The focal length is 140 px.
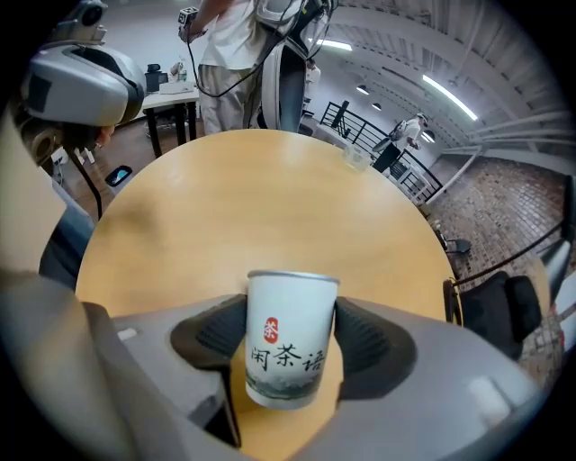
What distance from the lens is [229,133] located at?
0.31m

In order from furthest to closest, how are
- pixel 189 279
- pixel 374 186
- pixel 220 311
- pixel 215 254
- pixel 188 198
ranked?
pixel 374 186
pixel 188 198
pixel 215 254
pixel 189 279
pixel 220 311

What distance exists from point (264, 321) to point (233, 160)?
278mm

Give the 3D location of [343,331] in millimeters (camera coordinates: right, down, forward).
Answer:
(34, 65, 70)

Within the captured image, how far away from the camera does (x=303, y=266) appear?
0.17 meters

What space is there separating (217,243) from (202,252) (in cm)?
2.0

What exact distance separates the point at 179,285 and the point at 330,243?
0.655 ft

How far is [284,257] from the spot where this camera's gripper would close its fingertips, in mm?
61

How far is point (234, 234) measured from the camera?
0.16m

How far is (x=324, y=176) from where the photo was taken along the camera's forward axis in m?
0.32

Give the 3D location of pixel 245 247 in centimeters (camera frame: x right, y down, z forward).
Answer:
(-5.2, 2.2, 15.6)

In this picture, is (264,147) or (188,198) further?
(264,147)

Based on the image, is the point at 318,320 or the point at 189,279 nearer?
the point at 318,320

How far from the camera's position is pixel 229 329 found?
66mm

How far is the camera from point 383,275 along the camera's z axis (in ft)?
0.65

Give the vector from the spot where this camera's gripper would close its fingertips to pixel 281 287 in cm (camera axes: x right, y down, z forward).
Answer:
(0.3, -2.0, -3.4)

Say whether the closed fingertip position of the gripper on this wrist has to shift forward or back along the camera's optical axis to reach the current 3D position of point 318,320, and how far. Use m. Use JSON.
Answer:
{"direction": "back", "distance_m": 0.036}

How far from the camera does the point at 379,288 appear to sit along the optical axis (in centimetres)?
18.1

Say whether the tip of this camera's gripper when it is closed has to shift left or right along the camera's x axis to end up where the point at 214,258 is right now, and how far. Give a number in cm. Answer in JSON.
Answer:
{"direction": "left", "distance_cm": 7.5}

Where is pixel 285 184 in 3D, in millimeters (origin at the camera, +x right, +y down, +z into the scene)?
(-6, -85, 250)

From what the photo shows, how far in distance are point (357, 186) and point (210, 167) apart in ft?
1.21

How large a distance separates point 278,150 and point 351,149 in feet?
0.97

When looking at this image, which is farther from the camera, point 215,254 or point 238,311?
point 215,254

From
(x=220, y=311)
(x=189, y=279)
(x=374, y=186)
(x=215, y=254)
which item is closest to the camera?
(x=220, y=311)

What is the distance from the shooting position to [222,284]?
0.408 ft

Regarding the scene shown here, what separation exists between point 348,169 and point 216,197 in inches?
16.26

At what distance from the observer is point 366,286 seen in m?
0.18
